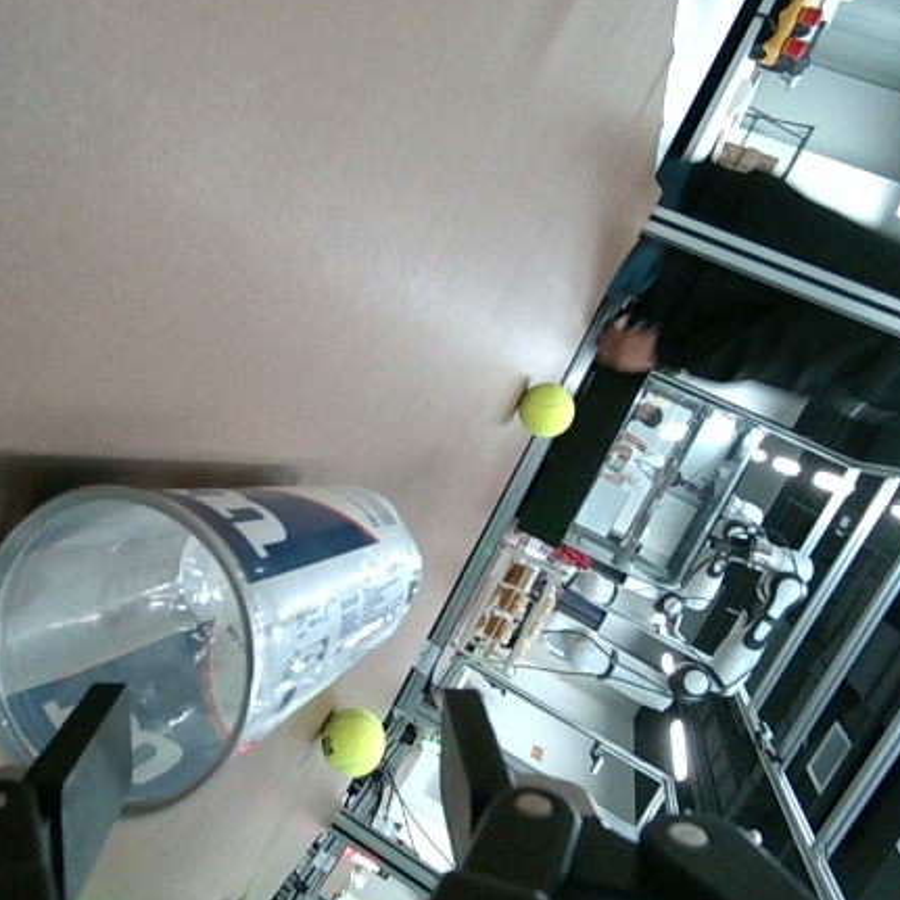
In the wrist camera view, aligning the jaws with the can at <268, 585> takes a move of 1 cm to the left and 3 cm up.
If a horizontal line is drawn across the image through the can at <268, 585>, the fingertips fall below it.
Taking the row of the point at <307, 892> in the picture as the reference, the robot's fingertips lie above it.
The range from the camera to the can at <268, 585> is 19 cm.
